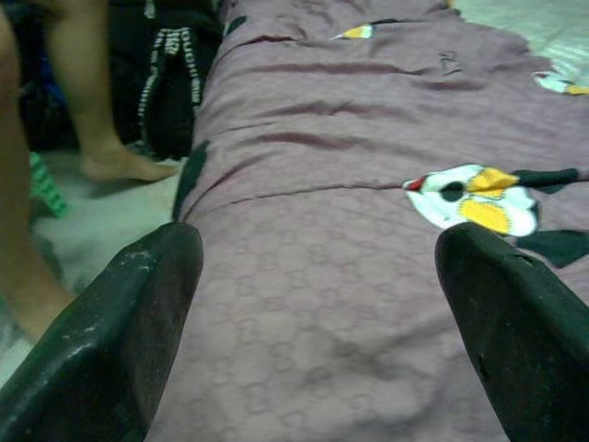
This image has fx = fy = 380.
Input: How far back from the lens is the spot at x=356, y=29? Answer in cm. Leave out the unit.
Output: 63.7
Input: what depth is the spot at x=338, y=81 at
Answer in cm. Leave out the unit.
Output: 46.7
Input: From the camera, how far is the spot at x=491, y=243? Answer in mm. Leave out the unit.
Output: 81
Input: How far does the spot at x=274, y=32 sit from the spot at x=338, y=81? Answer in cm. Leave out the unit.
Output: 24.1
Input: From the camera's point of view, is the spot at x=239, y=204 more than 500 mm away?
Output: no
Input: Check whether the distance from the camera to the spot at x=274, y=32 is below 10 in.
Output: no
